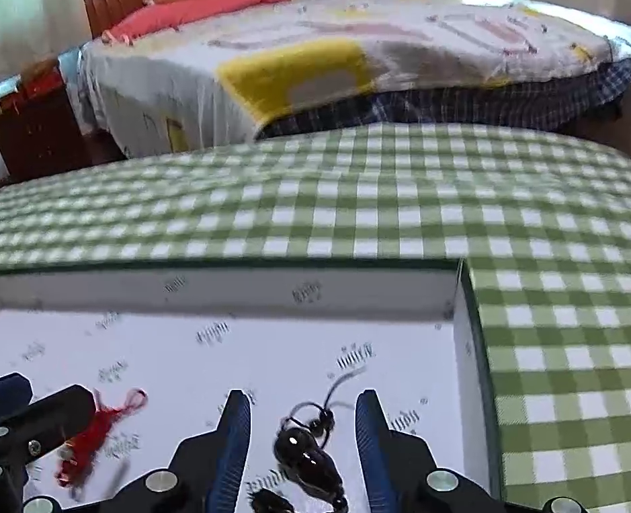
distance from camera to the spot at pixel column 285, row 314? about 21 centimetres
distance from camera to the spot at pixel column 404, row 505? about 7 centimetres
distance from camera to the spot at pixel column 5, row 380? about 14 centimetres
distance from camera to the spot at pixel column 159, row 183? about 38 centimetres
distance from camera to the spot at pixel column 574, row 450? about 14 centimetres
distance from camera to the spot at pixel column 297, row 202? about 29 centimetres
